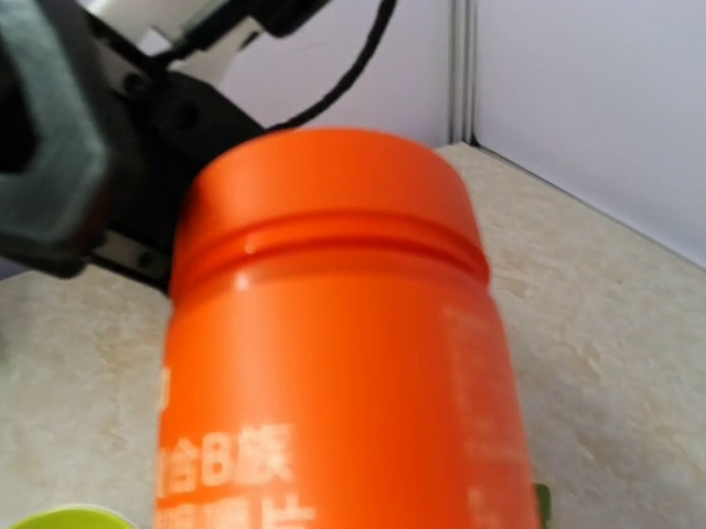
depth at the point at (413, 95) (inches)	33.7
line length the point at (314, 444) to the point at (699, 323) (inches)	21.6
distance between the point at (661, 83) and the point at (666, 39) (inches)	2.0
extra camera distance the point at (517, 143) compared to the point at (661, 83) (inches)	10.0
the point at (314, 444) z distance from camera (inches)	2.1
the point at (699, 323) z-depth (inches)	19.0
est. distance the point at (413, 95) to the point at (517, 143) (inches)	7.0
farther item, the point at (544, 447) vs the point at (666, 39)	point at (666, 39)
